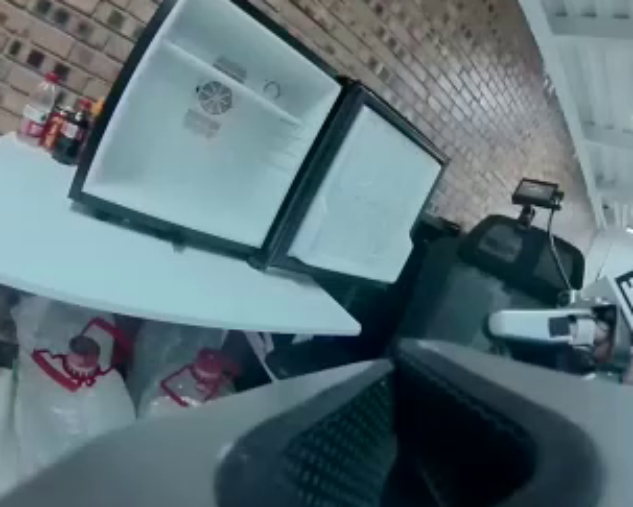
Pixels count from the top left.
Q: Guess how far the spot at (x=489, y=78) is from the lens.
A: 53.1 inches
Q: What depth would a depth sensor at the camera report for the spot at (x=243, y=94)?
A: 28.7 inches
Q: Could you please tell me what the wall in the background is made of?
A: Brick
Q: Taking depth into account, what's the distance between the spot at (x=560, y=195) and the fridge seen at (x=203, y=132)?
A: 36.3 inches
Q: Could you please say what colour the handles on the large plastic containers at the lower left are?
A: The handles are red.
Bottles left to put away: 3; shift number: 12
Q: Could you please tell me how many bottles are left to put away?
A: There are 3 bottles left to put away.
Q: Depth estimate for the fridge seen at (x=203, y=132), please.
A: 28.8 inches
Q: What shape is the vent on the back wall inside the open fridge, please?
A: Round
